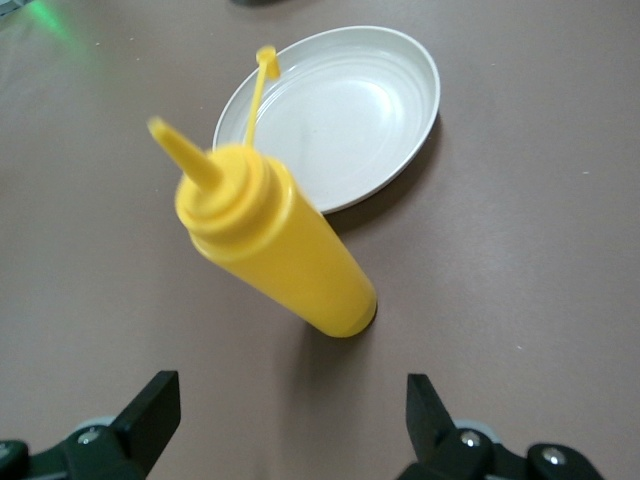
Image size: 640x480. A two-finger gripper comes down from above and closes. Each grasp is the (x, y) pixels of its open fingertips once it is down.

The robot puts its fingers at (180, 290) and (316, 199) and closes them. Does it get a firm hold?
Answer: No

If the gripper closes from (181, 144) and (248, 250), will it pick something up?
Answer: Yes

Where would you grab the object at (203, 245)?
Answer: [[162, 239], [284, 152]]

